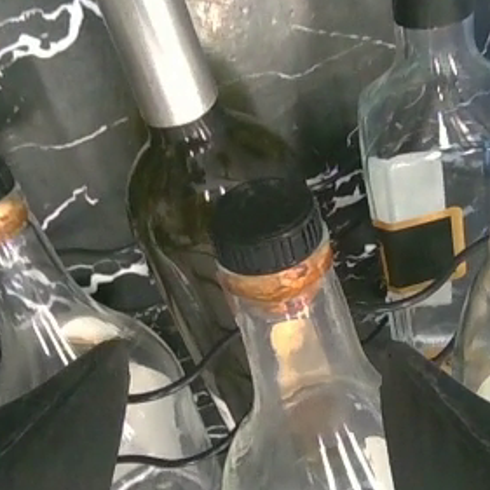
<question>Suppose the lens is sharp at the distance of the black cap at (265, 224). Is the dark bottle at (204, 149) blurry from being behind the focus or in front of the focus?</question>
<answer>behind the focus</answer>
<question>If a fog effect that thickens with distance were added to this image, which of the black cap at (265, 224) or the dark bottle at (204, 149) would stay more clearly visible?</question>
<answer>the black cap</answer>
